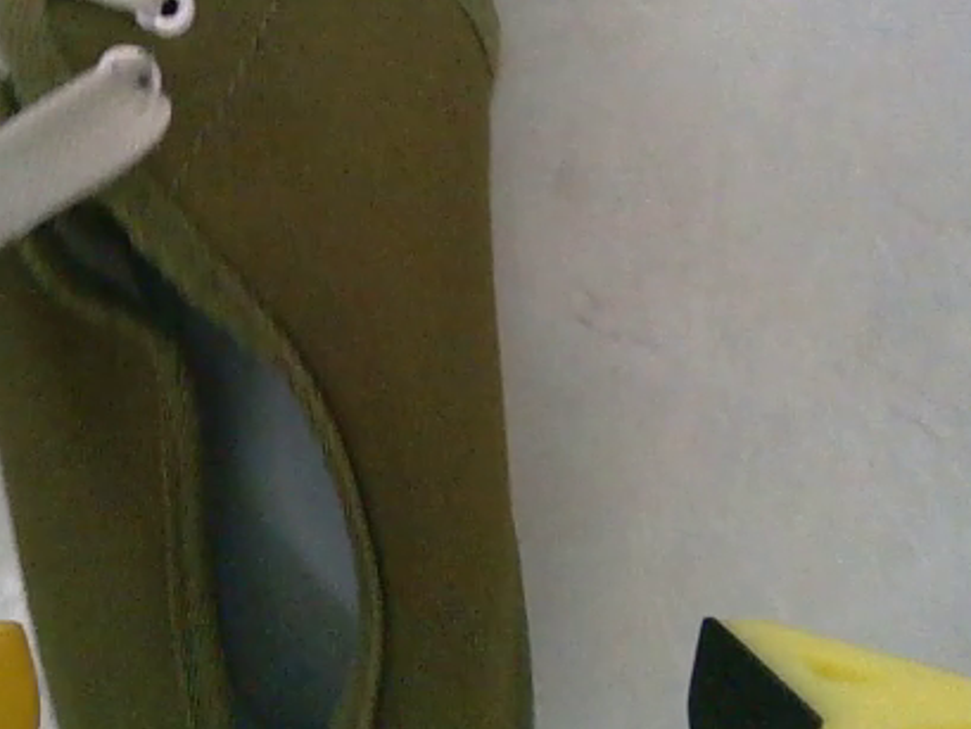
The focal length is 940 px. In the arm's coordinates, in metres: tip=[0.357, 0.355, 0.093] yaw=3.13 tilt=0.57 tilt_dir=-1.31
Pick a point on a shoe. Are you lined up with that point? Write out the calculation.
Shoe: pixel (195, 172)
Going straight down, the gripper lands at: (395, 618)
Error right in the picture: about -0.022 m
Error up in the picture: about 0.055 m
Picture right, in the arm's axes = (cos(yaw), sin(yaw)) = (cos(3.13), sin(3.13)) = (-1.000, 0.012)
Picture up, in the arm's axes = (-sin(yaw), cos(yaw)) = (-0.012, -1.000)
Move = error right * picture right + error up * picture up = -0.022 * (-1.000, 0.012) + 0.055 * (-0.012, -1.000) = (0.021, -0.055) m
New position = tip + move = (0.357, 0.355) + (0.021, -0.055) = (0.378, 0.300) m
Length of the move = sqrt(0.021^2 + (-0.055)^2) = 0.059 m
Lined up (within 0.02 m)? 0.059 >= 0.02, so no
